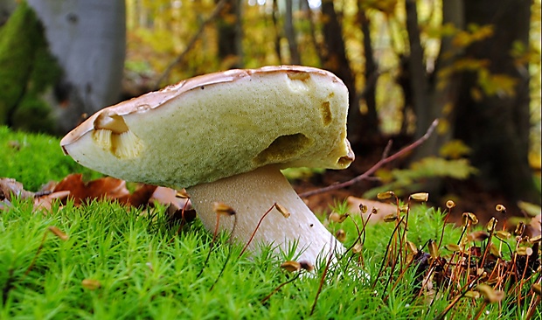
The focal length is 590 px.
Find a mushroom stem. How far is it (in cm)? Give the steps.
Location: (255, 205)
Endpoints: (187, 188), (343, 247)
Size in the image = sqrt((343 - 187)**2 + (247 - 188)**2) = 167 px
Physical size ~ 8.8 cm
Depth = focal length * physical size / size in the image = 590 * 8.8 / 167 = 31.1 cm
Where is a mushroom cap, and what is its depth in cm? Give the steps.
Location: (220, 128)
Endpoints: (63, 147), (346, 110)
Size in the image = sqrt((346 - 63)**2 + (147 - 110)**2) = 285 px
Physical size ~ 13.3 cm
Depth = focal length * physical size / size in the image = 590 * 13.3 / 285 = 27.5 cm
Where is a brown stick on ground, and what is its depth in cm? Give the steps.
Location: (376, 164)
Endpoints: (299, 196), (437, 122)
Size in the image = sqrt((437 - 299)**2 + (196 - 122)**2) = 157 px
Physical size ~ 11.3 cm
Depth = focal length * physical size / size in the image = 590 * 11.3 / 157 = 42.5 cm
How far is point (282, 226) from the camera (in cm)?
30.5
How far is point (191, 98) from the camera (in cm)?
25.3
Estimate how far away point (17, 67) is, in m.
0.568
